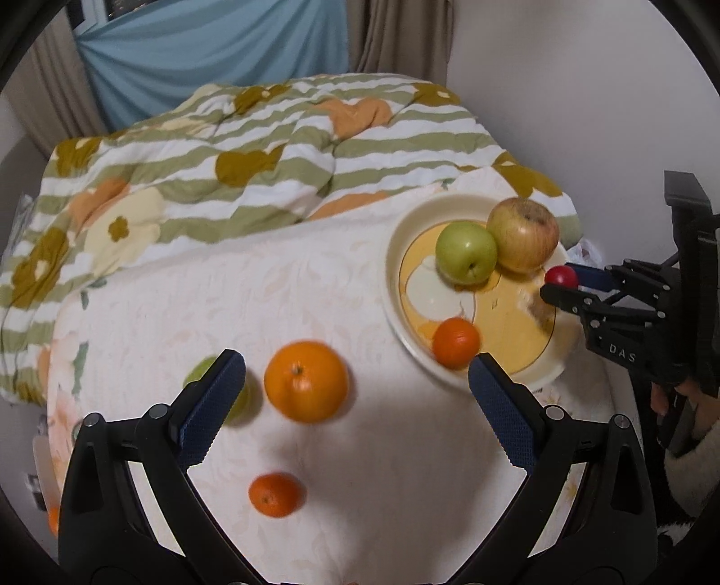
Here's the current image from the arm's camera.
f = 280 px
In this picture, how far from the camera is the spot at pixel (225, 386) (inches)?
Around 3 inches.

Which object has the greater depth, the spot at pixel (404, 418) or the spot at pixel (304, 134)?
The spot at pixel (304, 134).

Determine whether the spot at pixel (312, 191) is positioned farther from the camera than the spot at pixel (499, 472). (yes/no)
Yes.

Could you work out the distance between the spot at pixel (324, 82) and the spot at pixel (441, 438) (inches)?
Around 45 inches.

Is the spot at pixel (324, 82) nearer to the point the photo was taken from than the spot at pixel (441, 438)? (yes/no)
No.

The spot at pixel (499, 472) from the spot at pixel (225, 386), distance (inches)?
Around 8 inches.

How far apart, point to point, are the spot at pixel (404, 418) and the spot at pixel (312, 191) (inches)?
Around 17 inches.

